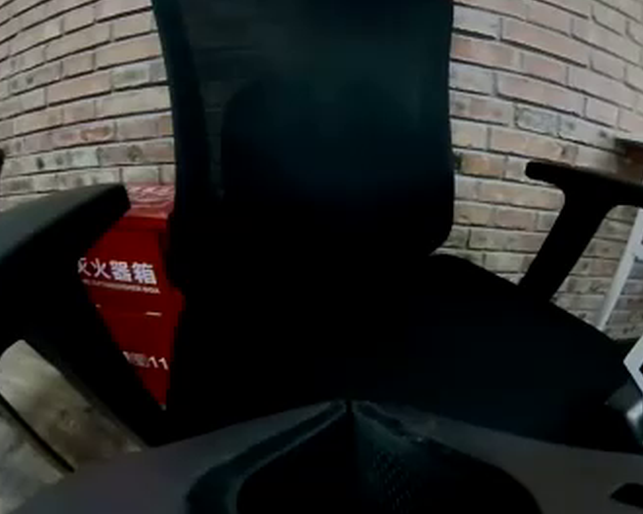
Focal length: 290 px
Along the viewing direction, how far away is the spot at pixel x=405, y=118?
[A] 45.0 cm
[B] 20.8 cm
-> [A] 45.0 cm
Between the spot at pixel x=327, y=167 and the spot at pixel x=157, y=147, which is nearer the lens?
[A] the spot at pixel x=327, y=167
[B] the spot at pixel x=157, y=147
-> [A] the spot at pixel x=327, y=167
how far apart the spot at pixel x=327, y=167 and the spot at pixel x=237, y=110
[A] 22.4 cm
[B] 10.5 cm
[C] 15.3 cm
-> [C] 15.3 cm
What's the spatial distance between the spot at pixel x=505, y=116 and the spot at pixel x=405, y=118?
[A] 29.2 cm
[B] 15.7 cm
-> [A] 29.2 cm
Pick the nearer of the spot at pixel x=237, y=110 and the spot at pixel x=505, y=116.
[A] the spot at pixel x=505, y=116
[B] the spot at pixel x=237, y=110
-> [B] the spot at pixel x=237, y=110
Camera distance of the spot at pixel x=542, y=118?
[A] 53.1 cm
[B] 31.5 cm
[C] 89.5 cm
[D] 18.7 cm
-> [A] 53.1 cm
